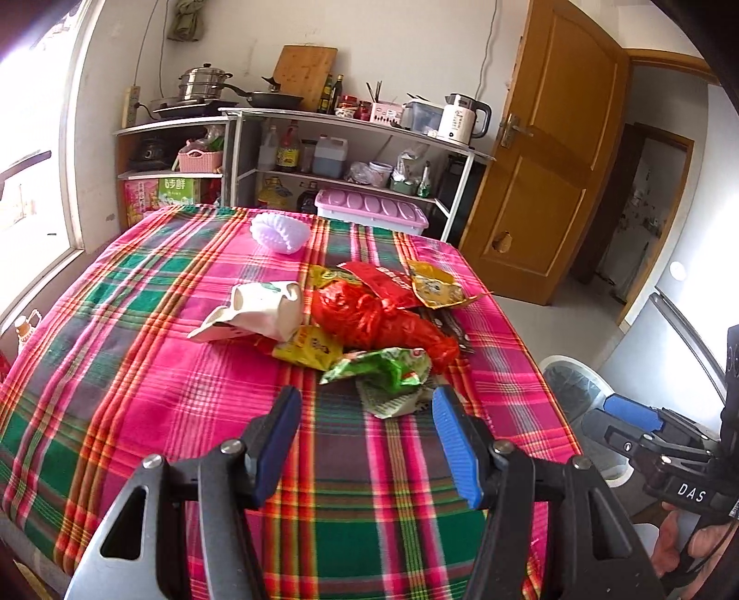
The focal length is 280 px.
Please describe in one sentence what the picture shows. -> A table with a bright checked covering holds a pile of crumpled wrappers and bags in front of black gripper jaws, with kitchen shelves and a wooden door in the background.
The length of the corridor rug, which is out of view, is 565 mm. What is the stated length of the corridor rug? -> 565 mm
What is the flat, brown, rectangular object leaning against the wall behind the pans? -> A wooden cutting board
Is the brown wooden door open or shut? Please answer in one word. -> Open
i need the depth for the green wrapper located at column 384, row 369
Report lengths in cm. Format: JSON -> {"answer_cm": 19.3}
